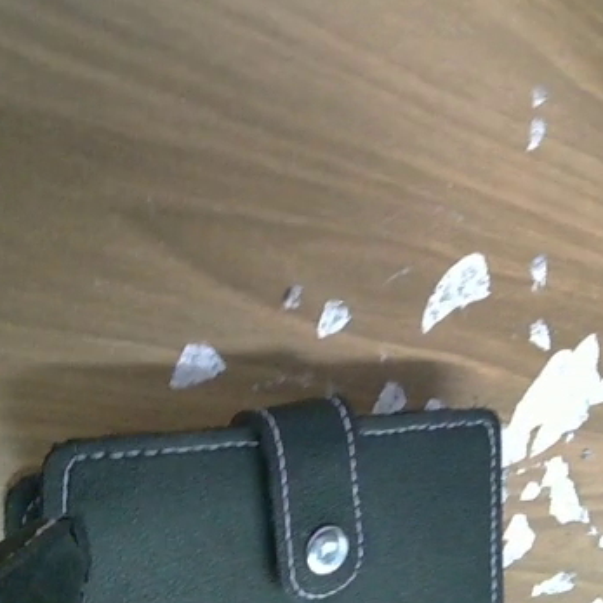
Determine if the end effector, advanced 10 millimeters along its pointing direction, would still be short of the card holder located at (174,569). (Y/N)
Y
